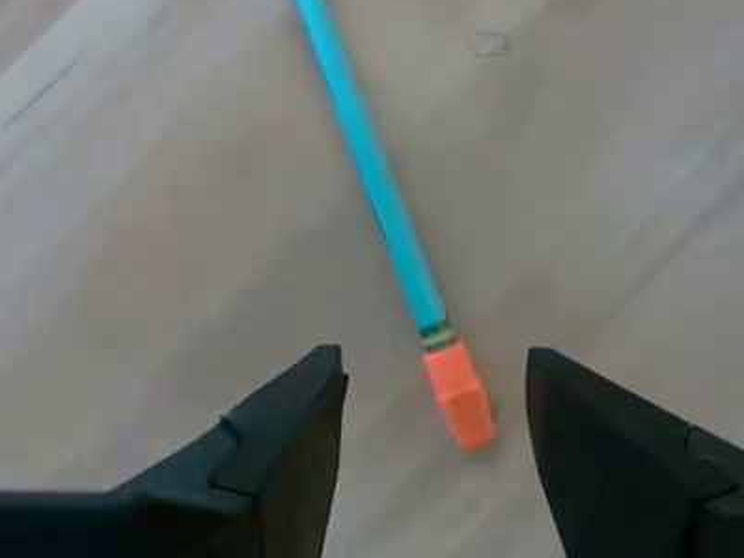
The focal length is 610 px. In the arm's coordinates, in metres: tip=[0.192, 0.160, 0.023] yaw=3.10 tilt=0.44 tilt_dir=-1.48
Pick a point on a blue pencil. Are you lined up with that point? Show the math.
Blue pencil: at (463, 398)
Where the gripper would land: (442, 365)
Gap right in the image ≈ 0.004 m
Gap up in the image ≈ -0.007 m
Image right, in the arm's axes = (cos(yaw), sin(yaw)) = (cos(3.10), sin(3.10)) = (-0.999, 0.042)
Image up, in the arm's axes = (-sin(yaw), cos(yaw)) = (-0.042, -0.999)
Move = gap right × image right + gap up × image up = 0.004 × (-0.999, 0.042) + (-0.007) × (-0.042, -0.999) = (-0.004, 0.007) m
Target = tip + move = (0.192, 0.160) + (-0.004, 0.007) = (0.188, 0.167) m
Length of the move = √((-0.004)² + 0.007²) = 0.008 m
Lined up (within 0.02 m)? 0.008 < 0.02, so yes
